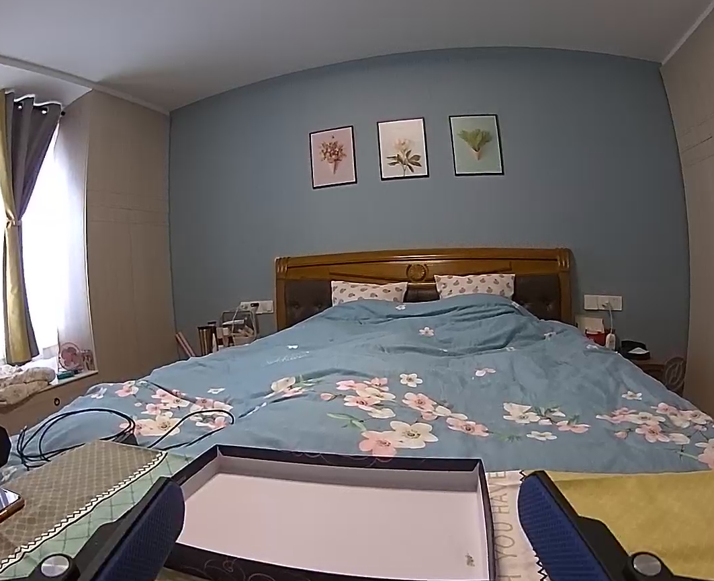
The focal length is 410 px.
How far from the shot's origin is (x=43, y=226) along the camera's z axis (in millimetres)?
2159

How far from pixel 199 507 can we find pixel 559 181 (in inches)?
98.09

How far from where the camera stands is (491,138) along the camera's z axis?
2.326 m

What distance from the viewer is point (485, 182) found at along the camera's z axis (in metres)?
2.349

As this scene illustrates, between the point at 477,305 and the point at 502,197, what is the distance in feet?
2.491

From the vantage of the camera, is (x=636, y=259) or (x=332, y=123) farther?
(x=332, y=123)

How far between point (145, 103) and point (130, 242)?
3.717ft

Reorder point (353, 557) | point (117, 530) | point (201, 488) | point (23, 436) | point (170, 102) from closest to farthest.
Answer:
point (117, 530), point (353, 557), point (201, 488), point (23, 436), point (170, 102)

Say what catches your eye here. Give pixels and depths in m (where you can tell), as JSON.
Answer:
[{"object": "yellow cloth", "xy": [703, 539]}, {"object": "open dark blue box", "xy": [340, 529], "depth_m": 0.312}]

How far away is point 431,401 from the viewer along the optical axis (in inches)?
35.87

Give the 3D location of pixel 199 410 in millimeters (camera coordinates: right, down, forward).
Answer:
(-414, 303, 992)

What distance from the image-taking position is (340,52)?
2447 millimetres

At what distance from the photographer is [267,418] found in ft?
2.407

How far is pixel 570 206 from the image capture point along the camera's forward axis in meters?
2.212

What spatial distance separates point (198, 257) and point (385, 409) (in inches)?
99.09

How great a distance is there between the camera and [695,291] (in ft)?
6.294

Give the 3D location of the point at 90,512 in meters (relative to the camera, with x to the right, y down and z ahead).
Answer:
(-0.279, 0.215, 0.314)

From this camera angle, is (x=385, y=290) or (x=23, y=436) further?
(x=385, y=290)
